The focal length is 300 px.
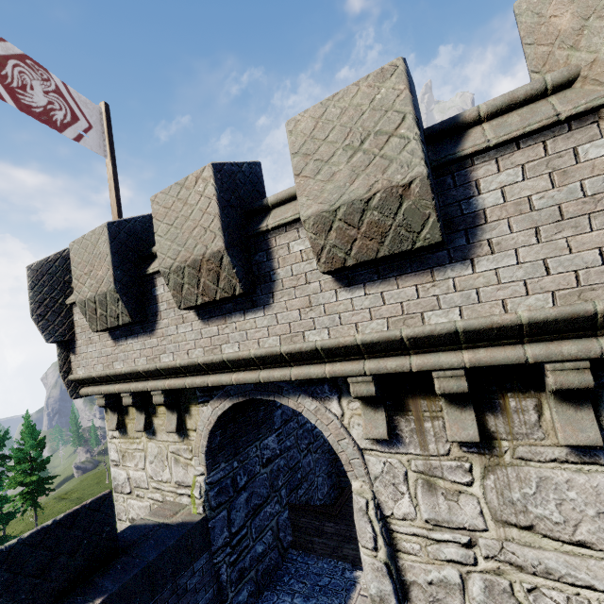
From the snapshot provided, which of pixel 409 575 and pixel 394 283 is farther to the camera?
pixel 409 575

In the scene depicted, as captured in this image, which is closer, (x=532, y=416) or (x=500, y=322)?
(x=500, y=322)

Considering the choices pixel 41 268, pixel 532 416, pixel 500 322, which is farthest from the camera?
pixel 41 268

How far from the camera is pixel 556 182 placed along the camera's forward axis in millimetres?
2693

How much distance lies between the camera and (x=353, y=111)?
308cm

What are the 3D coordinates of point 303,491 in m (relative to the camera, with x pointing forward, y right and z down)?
(10.63, 0.05, 6.66)

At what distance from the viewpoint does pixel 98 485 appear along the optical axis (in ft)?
144

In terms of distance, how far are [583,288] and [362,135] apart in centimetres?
243

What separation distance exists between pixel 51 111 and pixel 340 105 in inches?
278

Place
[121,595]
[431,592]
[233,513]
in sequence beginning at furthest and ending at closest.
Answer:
[233,513], [121,595], [431,592]

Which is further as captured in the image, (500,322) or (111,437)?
(111,437)

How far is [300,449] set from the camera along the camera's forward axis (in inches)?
431

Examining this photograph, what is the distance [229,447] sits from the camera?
19.7ft

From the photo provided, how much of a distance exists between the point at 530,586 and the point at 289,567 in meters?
5.17

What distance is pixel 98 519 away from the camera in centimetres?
449

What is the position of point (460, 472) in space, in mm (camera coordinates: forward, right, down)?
(3520, 1842, 1985)

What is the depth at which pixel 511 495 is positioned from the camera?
10.8 feet

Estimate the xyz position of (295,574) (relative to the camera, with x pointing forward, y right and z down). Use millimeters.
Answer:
(6406, -130, 5776)

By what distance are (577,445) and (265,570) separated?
20.8 feet

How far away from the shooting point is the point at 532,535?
320 cm

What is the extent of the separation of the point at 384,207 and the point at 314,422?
3.06m

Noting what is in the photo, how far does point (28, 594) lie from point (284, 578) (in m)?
4.56

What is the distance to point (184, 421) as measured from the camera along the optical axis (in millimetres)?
5805
